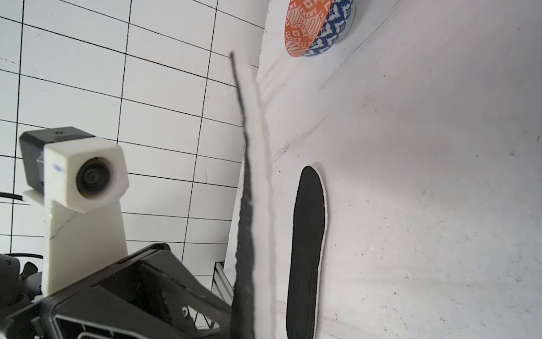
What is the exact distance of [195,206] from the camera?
74.0 cm

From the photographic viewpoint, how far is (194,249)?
2.462 feet

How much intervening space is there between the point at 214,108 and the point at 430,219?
0.575 meters

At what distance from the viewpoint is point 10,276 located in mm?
178

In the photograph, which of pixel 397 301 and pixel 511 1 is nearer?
pixel 511 1

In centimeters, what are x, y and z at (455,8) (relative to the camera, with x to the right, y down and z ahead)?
(16.0, -12.8, 27.6)

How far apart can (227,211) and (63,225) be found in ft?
2.126

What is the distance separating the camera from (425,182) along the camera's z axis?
27.0cm

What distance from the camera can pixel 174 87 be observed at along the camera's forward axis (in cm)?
69.2

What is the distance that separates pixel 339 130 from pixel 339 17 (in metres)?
0.121

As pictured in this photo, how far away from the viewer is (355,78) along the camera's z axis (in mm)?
385

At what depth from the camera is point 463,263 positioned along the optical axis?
8.91 inches

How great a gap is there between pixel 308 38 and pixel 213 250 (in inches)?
21.22

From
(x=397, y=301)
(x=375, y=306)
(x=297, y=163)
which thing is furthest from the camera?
(x=297, y=163)

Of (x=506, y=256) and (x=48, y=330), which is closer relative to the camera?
(x=48, y=330)

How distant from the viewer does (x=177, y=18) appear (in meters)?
0.680

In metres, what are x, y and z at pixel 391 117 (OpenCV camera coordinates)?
(0.125, -0.049, 0.321)

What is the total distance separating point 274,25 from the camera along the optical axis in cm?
65.4

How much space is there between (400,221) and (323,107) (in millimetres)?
206

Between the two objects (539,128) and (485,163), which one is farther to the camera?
(485,163)

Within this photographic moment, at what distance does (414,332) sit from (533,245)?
0.377 feet

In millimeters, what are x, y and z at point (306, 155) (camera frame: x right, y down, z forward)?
(53, -18, 464)

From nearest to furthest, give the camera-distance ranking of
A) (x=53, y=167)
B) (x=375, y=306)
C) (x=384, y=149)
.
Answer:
(x=53, y=167) < (x=375, y=306) < (x=384, y=149)
